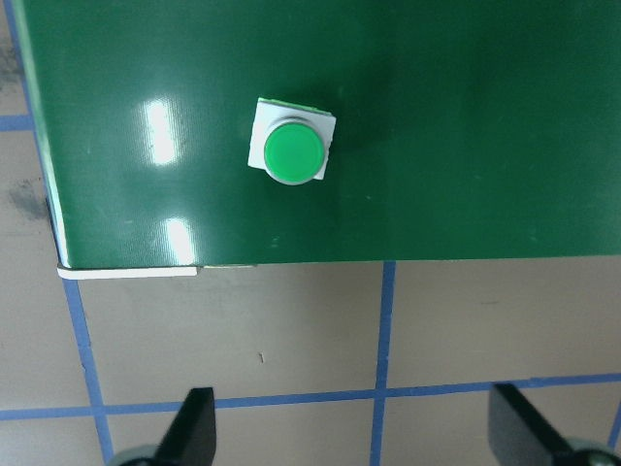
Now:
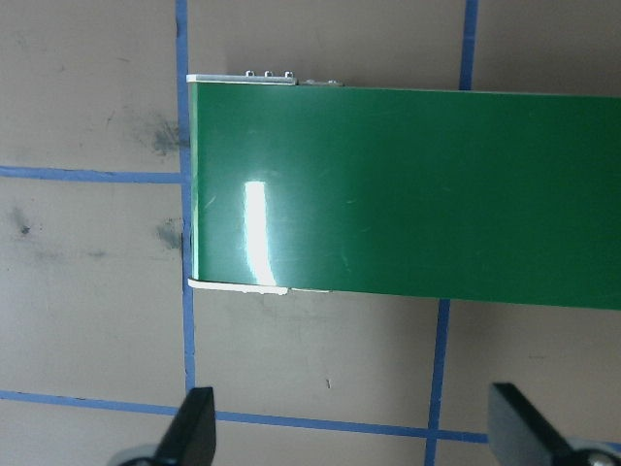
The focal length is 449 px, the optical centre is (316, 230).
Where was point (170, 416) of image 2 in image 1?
[72, 418]
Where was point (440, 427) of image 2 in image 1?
[388, 386]
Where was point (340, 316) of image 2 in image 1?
[269, 283]
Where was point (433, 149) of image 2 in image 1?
[378, 71]
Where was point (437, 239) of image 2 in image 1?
[386, 190]
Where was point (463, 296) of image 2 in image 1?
[419, 256]
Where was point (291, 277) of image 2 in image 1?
[201, 253]
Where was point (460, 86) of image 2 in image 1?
out of view
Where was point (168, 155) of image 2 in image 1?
[5, 91]
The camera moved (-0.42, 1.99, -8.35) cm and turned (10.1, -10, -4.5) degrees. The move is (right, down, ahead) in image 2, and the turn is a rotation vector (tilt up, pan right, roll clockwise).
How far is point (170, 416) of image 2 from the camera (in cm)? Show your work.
Match in image 1: (72, 418)
Lens distortion: small
Without the rotation = (72, 418) rotated by (-10.1, 10, 4.5) degrees = (133, 481)
Shift in y = 481 - 416 = 65 px
Pixels from centre = 481 - 230 = 251 px
Depth = (focal length · move down - pixels from centre · move ahead) / shift = (449 · 1.99 - 251 · (-8.35)) / 65 = (893.51 - (-2095.85)) / 65 = 2989.36 / 65 = 46.0 cm
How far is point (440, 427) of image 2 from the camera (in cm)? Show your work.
Match in image 1: (388, 386)
Lens distortion: small
Without the rotation = (388, 386) rotated by (-10.1, 10, 4.5) degrees = (464, 501)
Shift in y = 501 - 427 = 74 px
Pixels from centre = 501 - 230 = 271 px
Depth = (focal length · move down - pixels from centre · move ahead) / shift = (449 · 1.99 - 271 · (-8.35)) / 74 = (893.51 - (-2262.85)) / 74 = 3156.36 / 74 = 42.7 cm
